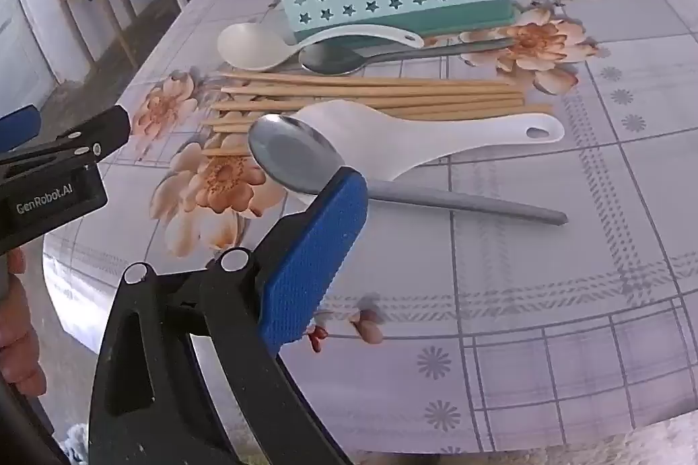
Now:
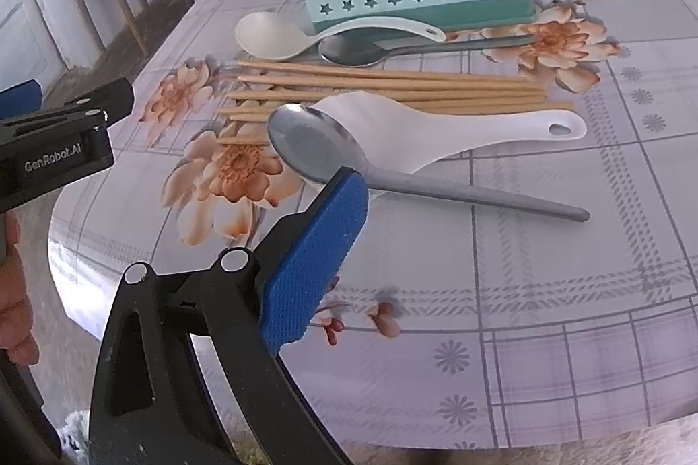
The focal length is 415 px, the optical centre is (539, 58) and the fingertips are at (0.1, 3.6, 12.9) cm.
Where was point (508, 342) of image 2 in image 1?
[489, 347]
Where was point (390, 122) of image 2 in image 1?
[369, 129]
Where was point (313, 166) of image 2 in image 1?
[294, 176]
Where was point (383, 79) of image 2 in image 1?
[363, 87]
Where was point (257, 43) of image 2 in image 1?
[239, 54]
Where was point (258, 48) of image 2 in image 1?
[240, 59]
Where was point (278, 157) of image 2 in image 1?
[260, 168]
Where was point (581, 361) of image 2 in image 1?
[562, 365]
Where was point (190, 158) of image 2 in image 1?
[176, 170]
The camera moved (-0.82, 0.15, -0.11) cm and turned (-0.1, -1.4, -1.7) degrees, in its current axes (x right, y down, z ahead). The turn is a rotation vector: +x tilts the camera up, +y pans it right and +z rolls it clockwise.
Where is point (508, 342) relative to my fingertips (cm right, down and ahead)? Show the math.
In image 1: (489, 347)
Lens distortion: too large to triangulate
Depth ≈ 14.4 cm
Right of the camera ≈ -1.3 cm
Down from the camera ≈ 11.9 cm
From the fingertips = (right, down, depth) − fingertips = (-1.3, 11.9, 14.4) − (0.1, 3.6, 12.9) = (-1.4, 8.3, 1.5) cm
If I closed now, would that point be between the fingertips? no
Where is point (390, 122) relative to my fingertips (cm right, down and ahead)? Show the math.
In image 1: (369, 129)
Lens distortion: too large to triangulate
Depth ≈ 23.2 cm
Right of the camera ≈ -8.8 cm
Down from the camera ≈ 3.8 cm
From the fingertips = (right, down, depth) − fingertips = (-8.8, 3.8, 23.2) − (0.1, 3.6, 12.9) = (-8.9, 0.2, 10.3) cm
If I closed now, would that point be between the fingertips? no
